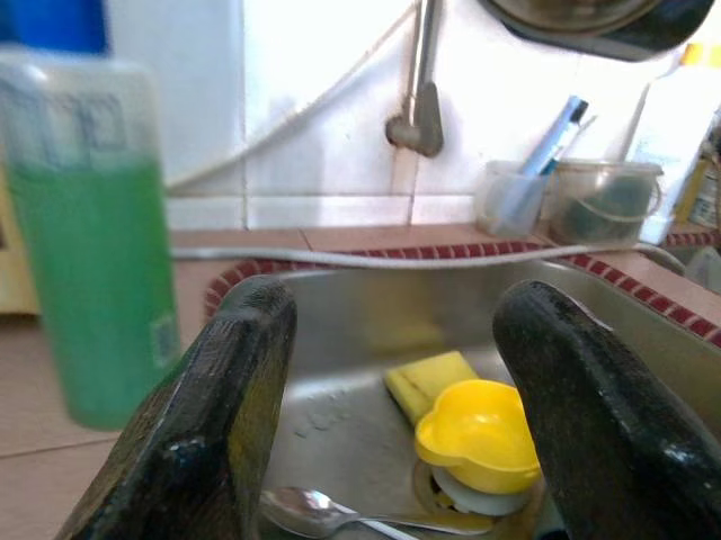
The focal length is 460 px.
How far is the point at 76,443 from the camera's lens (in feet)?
0.698

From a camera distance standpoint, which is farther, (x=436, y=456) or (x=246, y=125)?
(x=246, y=125)

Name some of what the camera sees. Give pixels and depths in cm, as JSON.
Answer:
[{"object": "bowl", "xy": [480, 434], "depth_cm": 40.2}]

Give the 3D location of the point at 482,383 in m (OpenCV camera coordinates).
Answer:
(0.111, 0.110, 0.432)

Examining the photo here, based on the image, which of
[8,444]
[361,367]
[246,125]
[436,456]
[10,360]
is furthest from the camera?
[361,367]

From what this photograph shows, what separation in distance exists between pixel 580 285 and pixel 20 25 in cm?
49.9

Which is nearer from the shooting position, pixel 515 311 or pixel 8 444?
pixel 515 311

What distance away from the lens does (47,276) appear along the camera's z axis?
0.184 m

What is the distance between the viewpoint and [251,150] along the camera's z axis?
16.96 inches

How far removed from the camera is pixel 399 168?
498mm

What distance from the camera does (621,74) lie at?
551 millimetres

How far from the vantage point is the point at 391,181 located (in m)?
0.503

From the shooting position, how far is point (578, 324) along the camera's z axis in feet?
0.261

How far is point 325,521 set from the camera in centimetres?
35.7

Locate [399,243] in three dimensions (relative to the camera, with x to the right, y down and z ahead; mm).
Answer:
(35, -26, 482)

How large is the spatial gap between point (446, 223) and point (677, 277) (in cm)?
25.1

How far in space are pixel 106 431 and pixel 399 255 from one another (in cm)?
29.9

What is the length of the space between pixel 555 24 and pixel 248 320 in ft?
1.598
